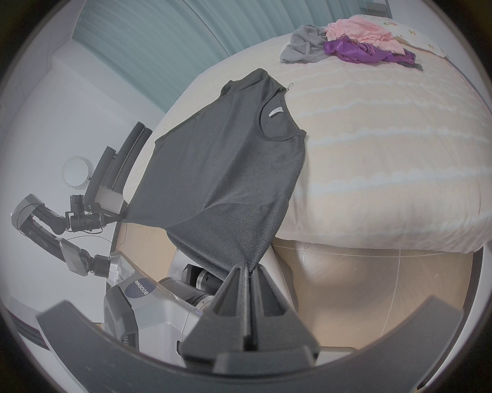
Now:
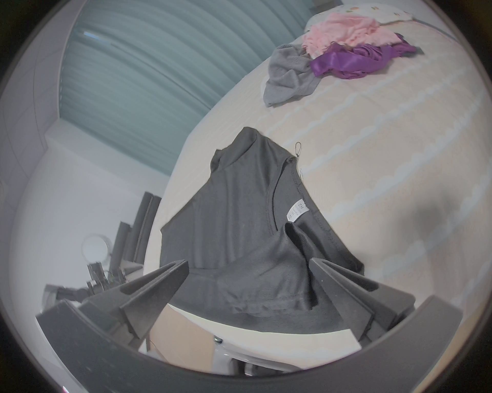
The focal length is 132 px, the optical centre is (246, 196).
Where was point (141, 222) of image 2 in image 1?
[127, 152]
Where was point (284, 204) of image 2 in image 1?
[269, 110]
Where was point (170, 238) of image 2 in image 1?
[164, 146]
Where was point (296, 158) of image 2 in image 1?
[286, 90]
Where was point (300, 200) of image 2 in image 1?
[280, 107]
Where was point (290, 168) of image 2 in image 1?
[281, 94]
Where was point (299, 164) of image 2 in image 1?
[287, 93]
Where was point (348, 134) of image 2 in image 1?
[324, 85]
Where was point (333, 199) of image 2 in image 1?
[300, 109]
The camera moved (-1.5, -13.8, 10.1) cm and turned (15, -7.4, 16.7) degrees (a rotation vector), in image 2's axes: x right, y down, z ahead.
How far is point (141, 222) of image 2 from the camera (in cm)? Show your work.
Same point in image 1: (127, 152)
Lens distortion: too large to triangulate
Depth by eye ≈ 178.5 cm
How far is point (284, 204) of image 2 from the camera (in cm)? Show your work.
Same point in image 1: (269, 110)
Lens distortion: too large to triangulate
Depth by eye ≈ 18.5 cm
